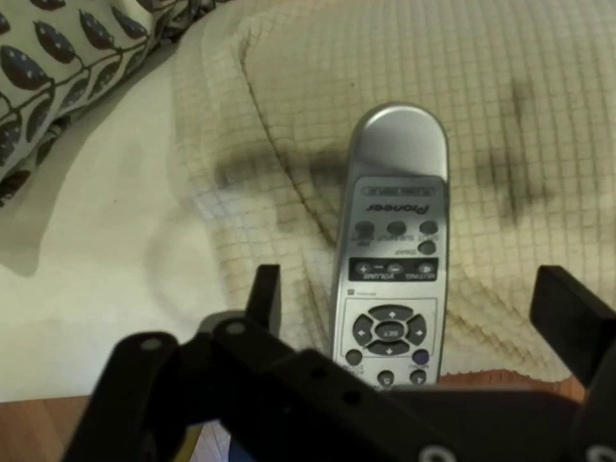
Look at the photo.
What depth does the camera see the surface at [382, 286] at (cm)? 18.4
What's the z-distance of the surface at [233, 276] from the camera (cm)? 21.1
hey which is further back, the surface at [116, 134] or the surface at [435, 423] surface at [116, 134]
Checking: how far is the surface at [344, 245] from my camera right now (cm)? 18.0
I need the actual distance from the surface at [187, 273] to the surface at [233, 276], not the on-screen one. Use cm. 2.3
Give me the depth of the surface at [187, 273]. Use cm. 21.8
Camera distance of the surface at [224, 61] (cm)? 21.5
Calculate the distance from the surface at [344, 245] to the surface at [116, 134]. Use cm. 12.5
